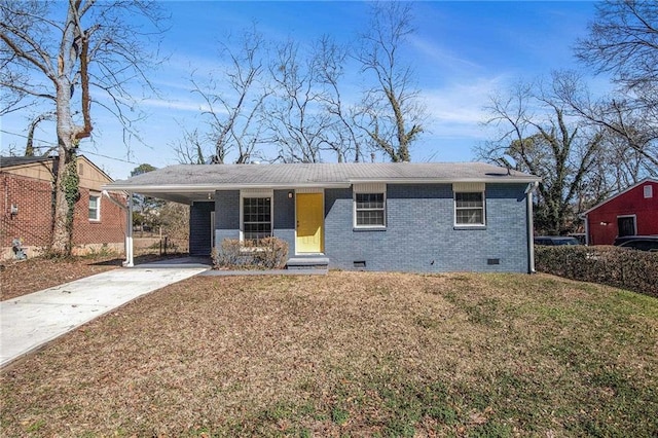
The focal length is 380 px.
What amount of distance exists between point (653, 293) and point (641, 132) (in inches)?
569

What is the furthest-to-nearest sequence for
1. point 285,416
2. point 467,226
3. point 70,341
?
point 467,226
point 70,341
point 285,416

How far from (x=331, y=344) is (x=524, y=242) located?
9024 mm

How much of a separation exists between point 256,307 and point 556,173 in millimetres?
25906

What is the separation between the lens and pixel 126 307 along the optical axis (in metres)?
7.08

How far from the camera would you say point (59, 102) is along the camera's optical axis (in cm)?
1412

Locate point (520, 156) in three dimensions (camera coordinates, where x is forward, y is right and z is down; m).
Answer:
(28.88, 14.58, -4.73)

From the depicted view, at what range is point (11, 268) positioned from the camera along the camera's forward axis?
11.3 m

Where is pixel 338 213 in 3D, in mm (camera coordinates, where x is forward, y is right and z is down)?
(11828, 304, -176)

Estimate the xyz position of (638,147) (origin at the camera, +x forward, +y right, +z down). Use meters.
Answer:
(20.03, 16.35, -3.77)

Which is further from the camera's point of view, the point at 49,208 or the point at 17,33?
the point at 49,208

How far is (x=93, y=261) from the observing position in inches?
543

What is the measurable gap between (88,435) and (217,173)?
1126cm

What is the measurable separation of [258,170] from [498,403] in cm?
1192

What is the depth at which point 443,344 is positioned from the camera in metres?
5.44

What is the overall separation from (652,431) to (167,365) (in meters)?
5.15

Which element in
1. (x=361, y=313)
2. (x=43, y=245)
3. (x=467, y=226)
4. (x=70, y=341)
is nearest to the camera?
(x=70, y=341)

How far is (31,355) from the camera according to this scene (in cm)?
496

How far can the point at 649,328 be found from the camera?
6.34 metres

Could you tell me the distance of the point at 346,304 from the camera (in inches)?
286

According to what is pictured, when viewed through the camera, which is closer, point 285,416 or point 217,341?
point 285,416

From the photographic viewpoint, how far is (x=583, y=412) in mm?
3814

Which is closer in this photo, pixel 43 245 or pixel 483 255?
pixel 483 255
